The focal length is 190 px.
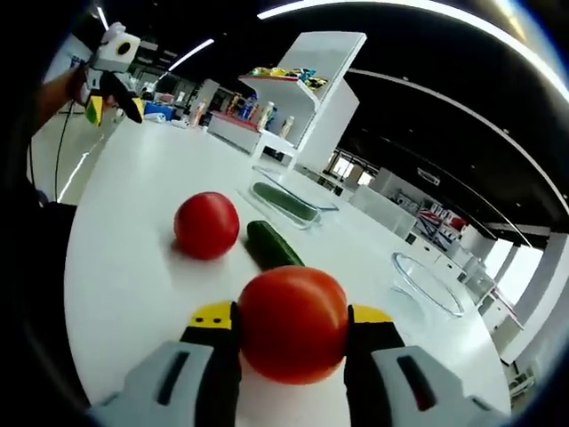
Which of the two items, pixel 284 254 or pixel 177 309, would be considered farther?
pixel 284 254

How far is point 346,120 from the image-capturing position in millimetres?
3458

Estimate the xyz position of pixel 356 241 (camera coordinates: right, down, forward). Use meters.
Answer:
(0.166, 0.075, 0.491)

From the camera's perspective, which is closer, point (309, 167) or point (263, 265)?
point (263, 265)

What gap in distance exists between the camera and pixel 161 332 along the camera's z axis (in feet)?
0.27

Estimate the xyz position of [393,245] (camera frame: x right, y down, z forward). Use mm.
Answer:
(397, 129, 680)

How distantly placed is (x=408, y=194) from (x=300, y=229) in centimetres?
619.3

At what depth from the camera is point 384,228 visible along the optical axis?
967 mm

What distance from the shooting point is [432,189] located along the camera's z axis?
476.4cm

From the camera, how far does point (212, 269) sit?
0.17 metres

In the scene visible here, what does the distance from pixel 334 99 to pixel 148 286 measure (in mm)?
3567

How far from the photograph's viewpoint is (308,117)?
120.9 centimetres

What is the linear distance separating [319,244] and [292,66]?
5.479ft

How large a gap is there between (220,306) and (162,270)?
3.33 inches

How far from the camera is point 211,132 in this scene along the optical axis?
1262 mm

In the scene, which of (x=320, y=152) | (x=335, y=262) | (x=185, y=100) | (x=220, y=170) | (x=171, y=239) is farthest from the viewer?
(x=185, y=100)

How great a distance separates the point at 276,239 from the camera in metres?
0.22

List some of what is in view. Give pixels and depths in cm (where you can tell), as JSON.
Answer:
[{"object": "rectangular glass box", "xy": [289, 202]}, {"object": "round bowl", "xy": [427, 283], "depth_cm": 28.1}, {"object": "white table", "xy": [124, 267]}, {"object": "cucumber", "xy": [271, 245], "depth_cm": 21.4}]
